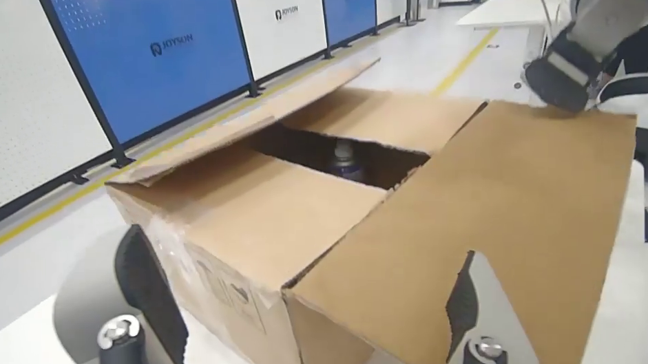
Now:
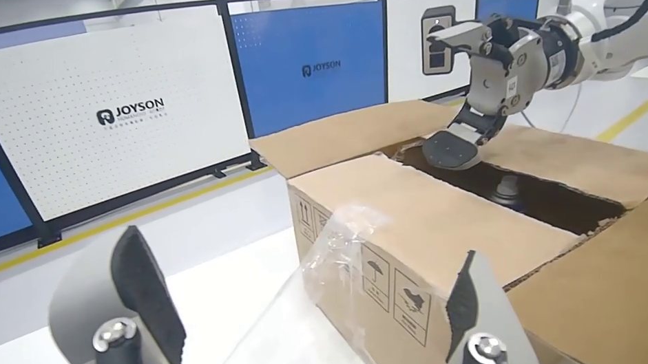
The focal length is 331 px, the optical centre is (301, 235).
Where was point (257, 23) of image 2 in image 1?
[91, 0]
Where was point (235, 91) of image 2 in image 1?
[74, 81]
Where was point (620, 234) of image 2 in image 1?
[418, 188]
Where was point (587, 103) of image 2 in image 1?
[425, 56]
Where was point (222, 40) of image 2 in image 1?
[45, 26]
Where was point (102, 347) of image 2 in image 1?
on the gripper
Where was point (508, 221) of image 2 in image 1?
[328, 190]
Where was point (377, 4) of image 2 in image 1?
out of view
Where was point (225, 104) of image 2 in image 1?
[70, 99]
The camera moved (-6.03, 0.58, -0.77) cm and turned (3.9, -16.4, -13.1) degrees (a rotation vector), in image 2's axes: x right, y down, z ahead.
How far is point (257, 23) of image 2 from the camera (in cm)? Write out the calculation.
In image 1: (91, 0)
Lens distortion: too large to triangulate
Depth ≈ 215.5 cm
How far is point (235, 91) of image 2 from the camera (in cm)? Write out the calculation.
In image 1: (74, 81)
Lens distortion: too large to triangulate
Depth ≈ 222.5 cm
